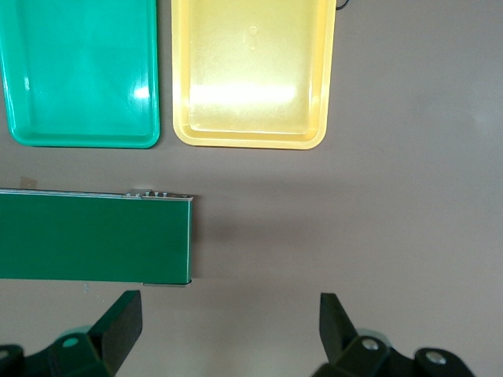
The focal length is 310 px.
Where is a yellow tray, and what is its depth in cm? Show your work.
Position in the image: (252, 59)
Edges: (173, 74), (329, 74)
Span in the image = 329 - 173 = 156 px
Physical span ≈ 26.3 cm
Distance = focal length × physical span / span in the image = 310 × 26.3 / 156 = 52.3 cm
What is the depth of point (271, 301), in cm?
61.1
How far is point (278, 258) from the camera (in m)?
0.594
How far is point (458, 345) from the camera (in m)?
0.645
